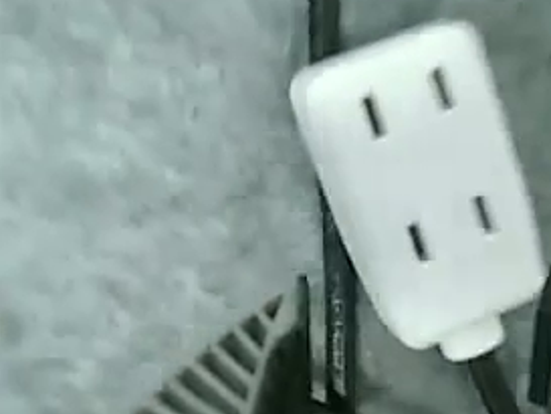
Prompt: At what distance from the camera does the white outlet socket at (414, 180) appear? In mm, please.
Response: 138 mm

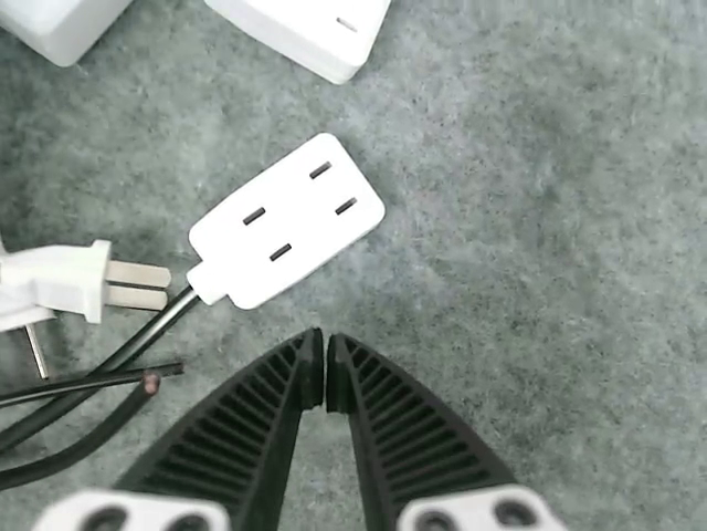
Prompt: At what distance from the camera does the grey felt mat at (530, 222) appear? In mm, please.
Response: 168 mm

